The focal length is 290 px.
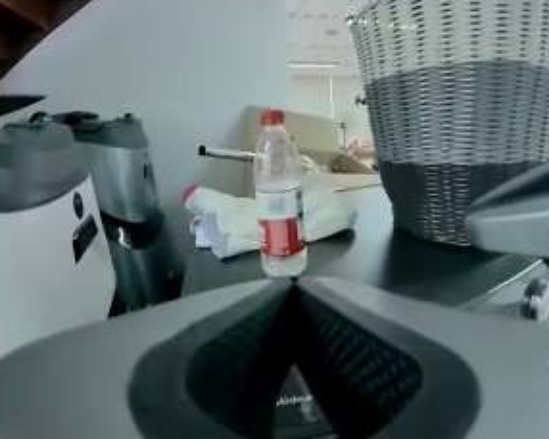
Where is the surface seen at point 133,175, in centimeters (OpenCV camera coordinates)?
(-55.1, -15.1, 107.1)

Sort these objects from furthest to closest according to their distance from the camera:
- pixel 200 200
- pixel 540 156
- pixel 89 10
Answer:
pixel 89 10
pixel 200 200
pixel 540 156

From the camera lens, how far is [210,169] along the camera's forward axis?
1636 mm

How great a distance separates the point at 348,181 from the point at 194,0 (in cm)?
129.2

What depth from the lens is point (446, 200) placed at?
420 mm

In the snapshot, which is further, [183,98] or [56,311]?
[183,98]

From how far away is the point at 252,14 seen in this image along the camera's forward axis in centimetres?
135.0

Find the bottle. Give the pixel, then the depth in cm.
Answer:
[281,200], 36.9 cm

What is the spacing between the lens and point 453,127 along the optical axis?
367 millimetres

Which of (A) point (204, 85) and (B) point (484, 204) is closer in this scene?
(B) point (484, 204)

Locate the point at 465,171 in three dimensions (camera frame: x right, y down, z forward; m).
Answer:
(0.287, -0.058, 0.385)

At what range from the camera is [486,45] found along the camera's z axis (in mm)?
285

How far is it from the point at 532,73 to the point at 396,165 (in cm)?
26.6

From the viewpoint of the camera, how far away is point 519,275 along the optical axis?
33.1 centimetres

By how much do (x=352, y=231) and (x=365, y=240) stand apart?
1.82 inches

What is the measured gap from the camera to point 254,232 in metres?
0.501

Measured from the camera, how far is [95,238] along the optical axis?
0.617m

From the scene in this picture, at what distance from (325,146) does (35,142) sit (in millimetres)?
1421
